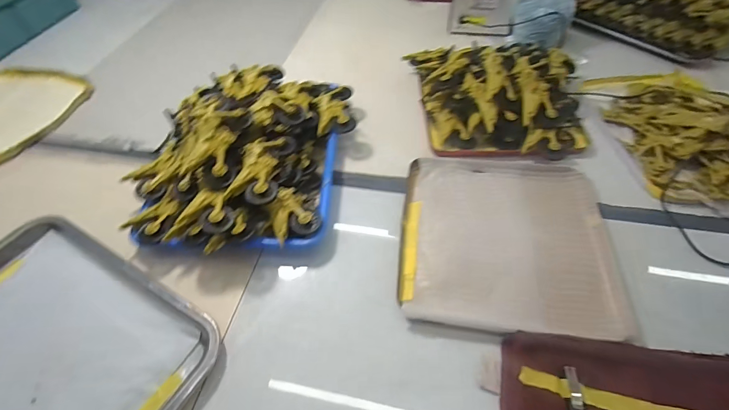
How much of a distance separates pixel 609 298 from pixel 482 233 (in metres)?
0.15

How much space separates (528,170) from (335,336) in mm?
348

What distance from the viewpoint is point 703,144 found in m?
0.45

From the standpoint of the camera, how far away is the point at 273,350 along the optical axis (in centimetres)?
36.8

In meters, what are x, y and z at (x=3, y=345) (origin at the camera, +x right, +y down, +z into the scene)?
(-0.393, 0.153, 0.382)

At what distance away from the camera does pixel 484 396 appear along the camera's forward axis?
0.34 meters

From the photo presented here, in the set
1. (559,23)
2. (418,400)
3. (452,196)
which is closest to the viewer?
(418,400)

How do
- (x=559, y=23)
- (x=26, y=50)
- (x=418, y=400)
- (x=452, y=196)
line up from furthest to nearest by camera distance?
(x=26, y=50) > (x=559, y=23) > (x=452, y=196) > (x=418, y=400)

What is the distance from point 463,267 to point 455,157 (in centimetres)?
18.5

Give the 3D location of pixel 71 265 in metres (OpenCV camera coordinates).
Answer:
(-0.363, 0.075, 0.434)

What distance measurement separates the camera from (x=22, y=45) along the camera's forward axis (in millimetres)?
840

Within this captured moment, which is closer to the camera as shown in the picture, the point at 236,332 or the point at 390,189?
the point at 236,332

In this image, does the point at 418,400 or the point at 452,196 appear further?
the point at 452,196

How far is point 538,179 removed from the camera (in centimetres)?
49.0

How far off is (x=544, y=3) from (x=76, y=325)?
2.794 feet

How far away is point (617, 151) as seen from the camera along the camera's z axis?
0.51 metres

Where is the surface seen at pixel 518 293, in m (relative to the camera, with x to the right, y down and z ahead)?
(0.171, 0.099, 0.390)

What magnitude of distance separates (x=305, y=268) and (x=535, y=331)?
0.26 m

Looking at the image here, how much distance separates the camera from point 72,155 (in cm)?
66.7

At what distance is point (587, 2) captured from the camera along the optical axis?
2.387 ft

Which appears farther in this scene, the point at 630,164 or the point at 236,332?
the point at 630,164

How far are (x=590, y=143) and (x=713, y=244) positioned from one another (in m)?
0.19

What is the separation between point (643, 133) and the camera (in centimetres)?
51.4
